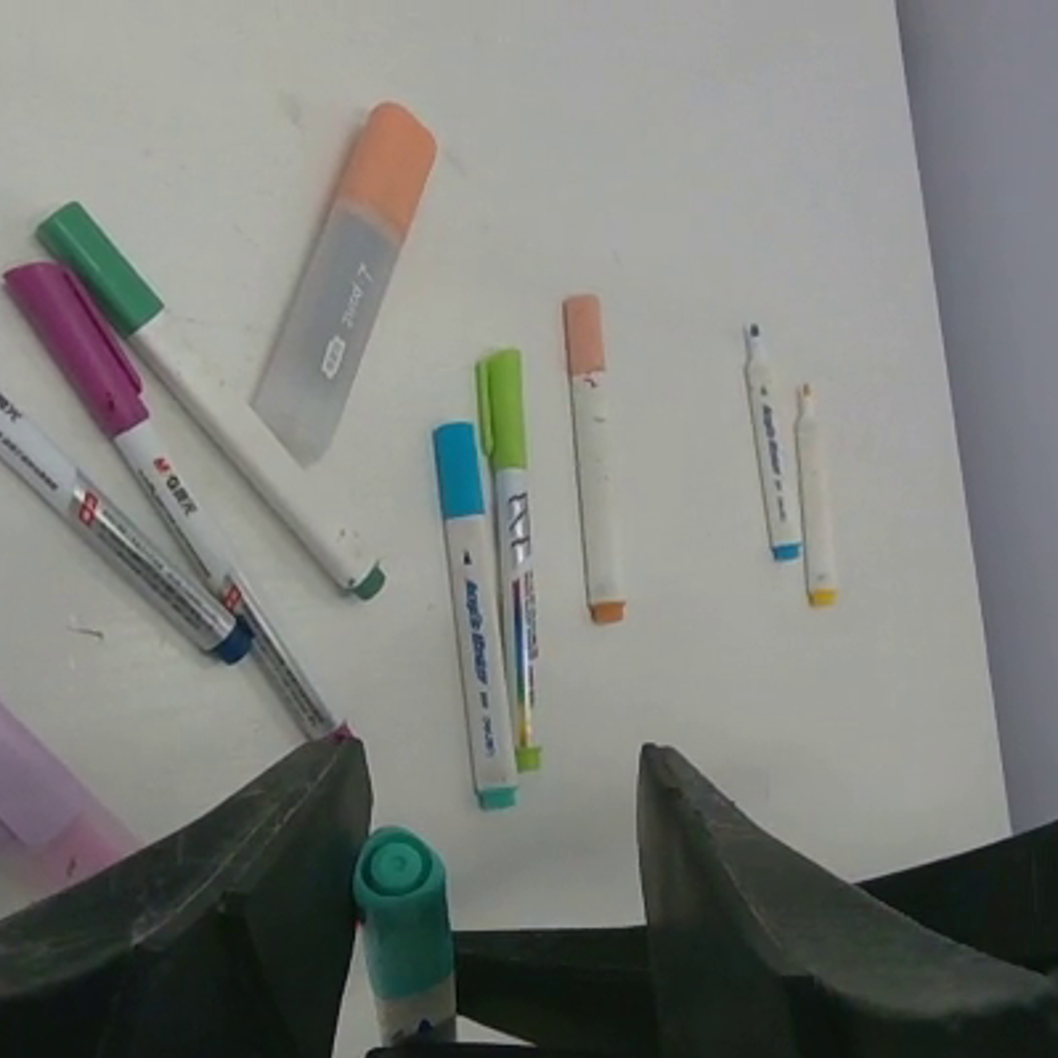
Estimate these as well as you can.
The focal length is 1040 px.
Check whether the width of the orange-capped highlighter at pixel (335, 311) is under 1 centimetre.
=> No.
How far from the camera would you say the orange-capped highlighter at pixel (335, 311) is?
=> 11.3 inches.
